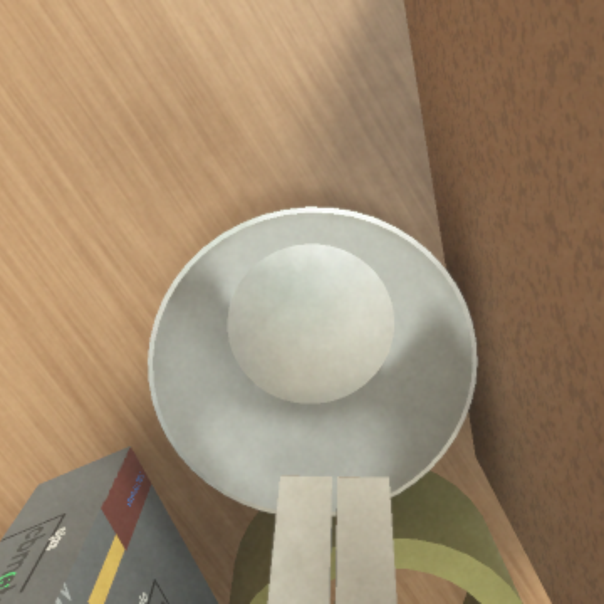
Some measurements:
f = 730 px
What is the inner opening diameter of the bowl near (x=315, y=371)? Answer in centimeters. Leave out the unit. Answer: 8.5
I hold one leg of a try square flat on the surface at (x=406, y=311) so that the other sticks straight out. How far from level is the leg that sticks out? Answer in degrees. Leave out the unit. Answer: 27
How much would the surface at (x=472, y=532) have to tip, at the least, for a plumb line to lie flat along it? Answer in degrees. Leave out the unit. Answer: 1
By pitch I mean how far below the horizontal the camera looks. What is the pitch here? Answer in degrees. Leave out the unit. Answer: 75
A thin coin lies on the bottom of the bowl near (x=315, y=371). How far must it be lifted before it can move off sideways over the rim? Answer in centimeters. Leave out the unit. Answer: 4.1
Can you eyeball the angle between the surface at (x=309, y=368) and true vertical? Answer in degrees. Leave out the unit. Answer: 90
